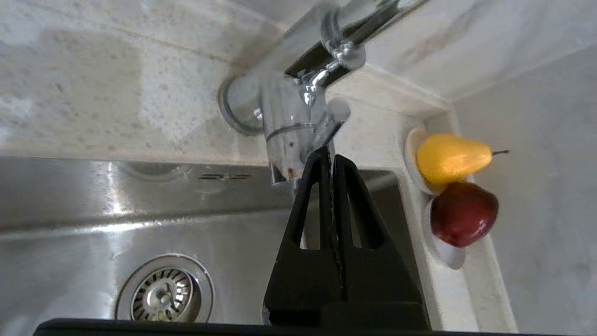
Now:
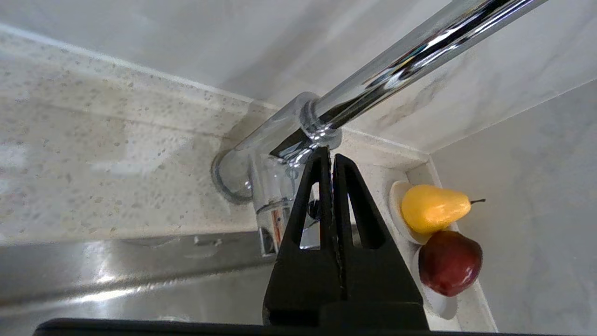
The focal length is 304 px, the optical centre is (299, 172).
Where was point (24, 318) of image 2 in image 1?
[35, 243]
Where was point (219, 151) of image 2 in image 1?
[227, 77]
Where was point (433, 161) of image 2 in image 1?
[455, 110]
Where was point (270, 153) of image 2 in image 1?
[285, 71]
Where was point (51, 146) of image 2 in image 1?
[37, 50]
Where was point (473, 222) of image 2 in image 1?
[493, 174]
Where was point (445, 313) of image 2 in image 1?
[453, 263]
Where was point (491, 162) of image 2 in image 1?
[520, 111]
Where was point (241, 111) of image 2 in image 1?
[252, 29]
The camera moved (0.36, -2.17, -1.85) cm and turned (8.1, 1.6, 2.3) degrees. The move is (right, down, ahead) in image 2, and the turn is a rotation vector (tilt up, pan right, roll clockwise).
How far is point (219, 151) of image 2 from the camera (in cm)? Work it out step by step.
In image 1: (227, 77)
Lens distortion: small
Without the rotation = (227, 77) rotated by (-8.1, -1.6, -2.3) degrees = (218, 125)
Disparity in y = 125 - 151 = -26 px
Pixels from centre = 125 - 172 = -47 px
Depth = (focal length × move down - pixels from centre × move ahead) / disparity = (304 × (-2.17) - (-47) × (-1.85)) / (-26) = (-659.68 - 86.95) / (-26) = -746.63 / (-26) = 28.7 cm
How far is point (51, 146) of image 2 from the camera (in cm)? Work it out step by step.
In image 1: (37, 50)
Lens distortion: small
Without the rotation = (37, 50) rotated by (-8.1, -1.6, -2.3) degrees = (30, 106)
Disparity in y = 106 - 146 = -40 px
Pixels from centre = 106 - 172 = -66 px
Depth = (focal length × move down - pixels from centre × move ahead) / disparity = (304 × (-2.17) - (-66) × (-1.85)) / (-40) = (-659.68 - 122.1) / (-40) = -781.78 / (-40) = 19.5 cm
